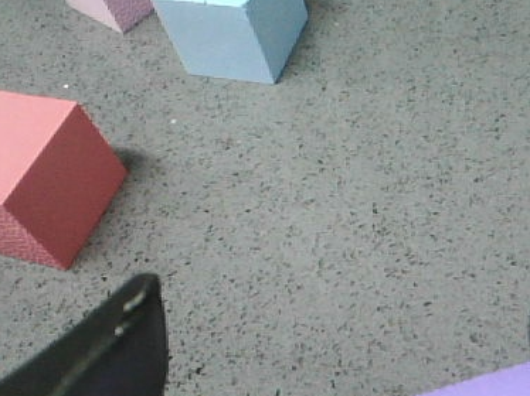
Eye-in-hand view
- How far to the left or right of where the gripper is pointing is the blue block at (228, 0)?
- left by 6.7 cm
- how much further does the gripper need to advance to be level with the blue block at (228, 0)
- 27.2 cm
